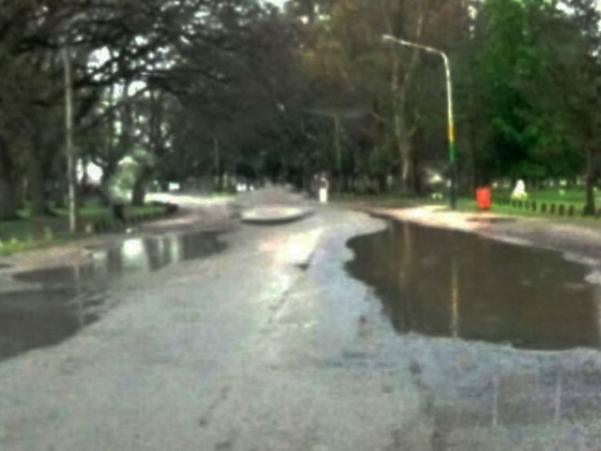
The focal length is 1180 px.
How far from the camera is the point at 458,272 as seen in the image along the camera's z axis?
78.7 feet

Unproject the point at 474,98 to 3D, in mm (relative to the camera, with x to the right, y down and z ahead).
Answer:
(11085, -8084, 75360)

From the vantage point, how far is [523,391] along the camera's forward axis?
10.6 m

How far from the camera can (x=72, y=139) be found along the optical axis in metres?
49.3

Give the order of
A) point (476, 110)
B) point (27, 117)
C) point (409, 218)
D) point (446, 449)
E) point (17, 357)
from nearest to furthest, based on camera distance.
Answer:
point (446, 449)
point (17, 357)
point (27, 117)
point (409, 218)
point (476, 110)

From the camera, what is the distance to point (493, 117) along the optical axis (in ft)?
249

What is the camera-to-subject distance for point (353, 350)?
13.2 meters

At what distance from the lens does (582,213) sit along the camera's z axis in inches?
1926

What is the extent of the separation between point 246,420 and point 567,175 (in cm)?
6840

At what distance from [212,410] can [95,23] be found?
38.9 m

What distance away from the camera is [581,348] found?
43.2ft

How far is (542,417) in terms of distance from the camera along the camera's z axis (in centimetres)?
938

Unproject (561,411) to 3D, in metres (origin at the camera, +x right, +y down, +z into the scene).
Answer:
(2.12, 1.51, 9.62)

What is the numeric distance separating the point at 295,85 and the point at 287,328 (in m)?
49.6

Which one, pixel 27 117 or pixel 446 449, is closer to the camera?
pixel 446 449

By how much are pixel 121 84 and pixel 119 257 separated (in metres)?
28.2

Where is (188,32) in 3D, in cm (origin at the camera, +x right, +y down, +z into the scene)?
(-456, -783, 4797)

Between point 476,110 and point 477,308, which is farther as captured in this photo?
point 476,110

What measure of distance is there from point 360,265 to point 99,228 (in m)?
27.8

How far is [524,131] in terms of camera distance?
75.4m

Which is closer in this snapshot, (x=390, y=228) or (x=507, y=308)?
(x=507, y=308)

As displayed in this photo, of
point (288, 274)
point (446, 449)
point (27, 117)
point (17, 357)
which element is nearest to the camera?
point (446, 449)

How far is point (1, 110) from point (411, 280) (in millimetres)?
23796
